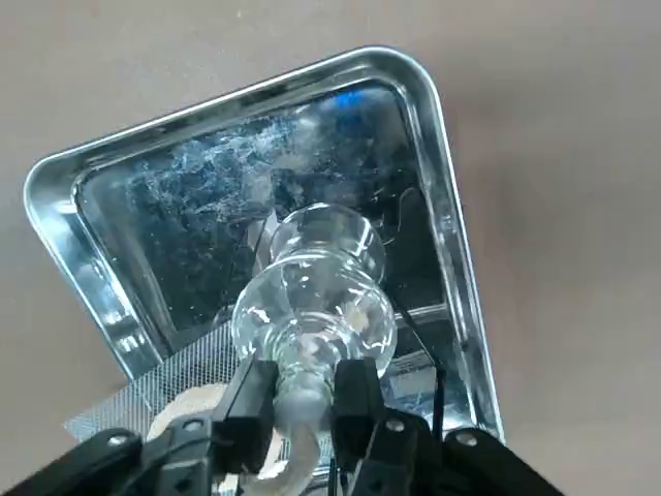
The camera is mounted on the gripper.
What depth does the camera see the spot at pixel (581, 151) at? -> around 7.5 inches
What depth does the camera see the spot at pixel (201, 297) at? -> around 9.2 inches
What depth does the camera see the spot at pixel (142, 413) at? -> around 9.4 inches
